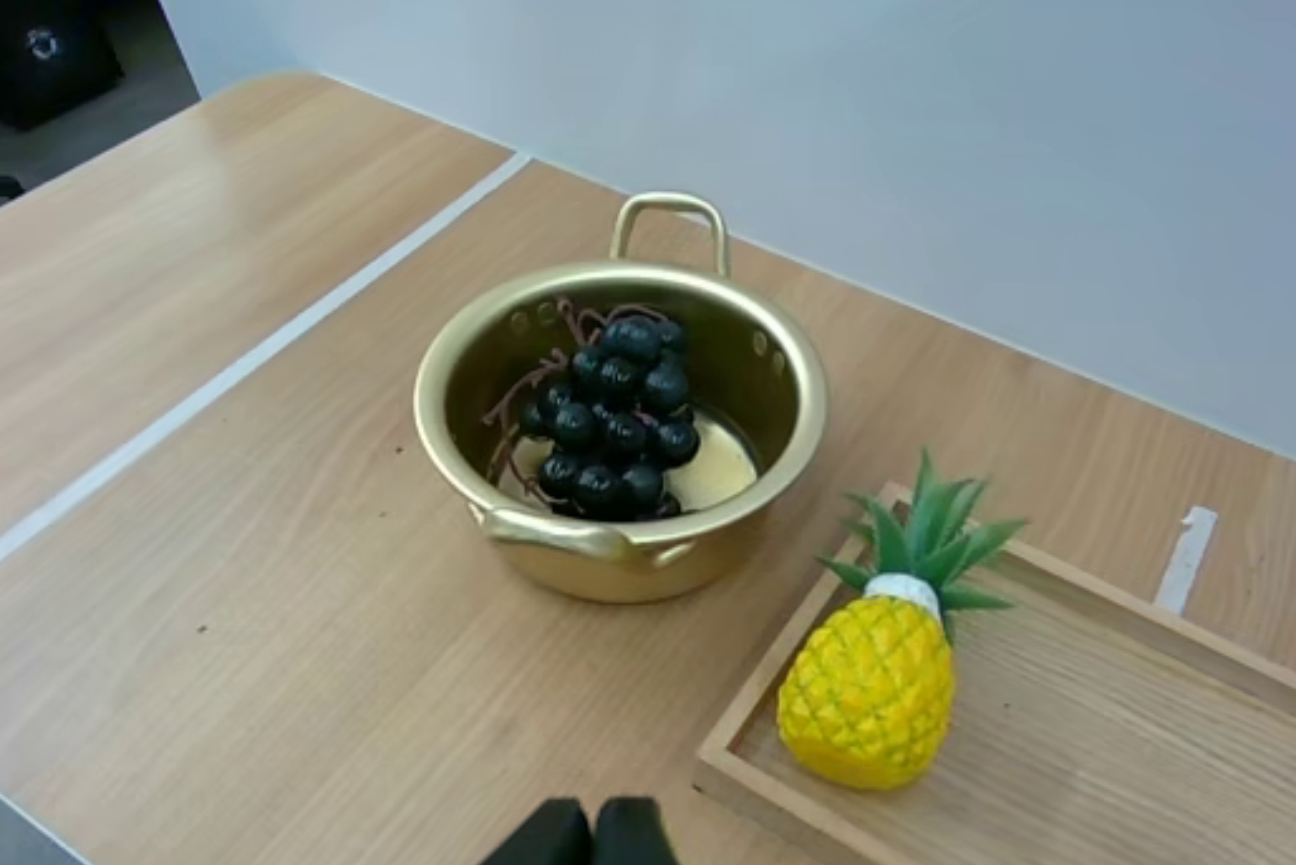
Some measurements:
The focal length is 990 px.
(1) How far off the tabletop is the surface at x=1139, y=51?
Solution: 6.3 inches
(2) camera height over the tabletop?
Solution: 13.6 inches
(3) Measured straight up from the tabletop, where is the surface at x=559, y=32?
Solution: 3.4 inches
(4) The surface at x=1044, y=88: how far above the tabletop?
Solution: 5.3 inches
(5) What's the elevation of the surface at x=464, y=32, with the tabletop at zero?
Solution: 2.6 inches
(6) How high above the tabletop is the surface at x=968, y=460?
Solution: 0.0 inches
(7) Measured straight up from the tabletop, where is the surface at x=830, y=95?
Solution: 3.9 inches
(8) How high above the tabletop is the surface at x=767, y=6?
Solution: 5.2 inches
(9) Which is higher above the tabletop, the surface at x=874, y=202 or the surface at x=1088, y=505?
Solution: the surface at x=874, y=202
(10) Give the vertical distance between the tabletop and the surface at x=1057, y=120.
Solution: 4.8 inches
